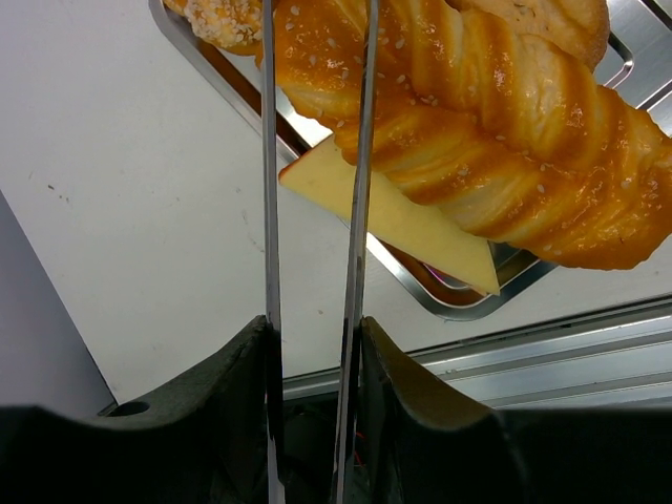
1. Camera distance of the spot at pixel (146, 250) in centimetres? Just the number.
38.7
2. Camera distance of the spot at pixel (442, 368) in centimetres? Just the number.
32.5
3. Camera distance of the spot at pixel (296, 317) in centimetres? Just the number.
35.7
4. Camera distance of the spot at pixel (484, 258) in centimetres? Just the number.
24.0
5. Camera distance of the spot at pixel (43, 275) in centimetres? Just the number.
46.2
6. Camera distance of the spot at pixel (257, 43) in centimetres? Just the number.
21.9
7. What is the distance between the camera and the spot at pixel (212, 92) in centimetres? Just the number.
31.6
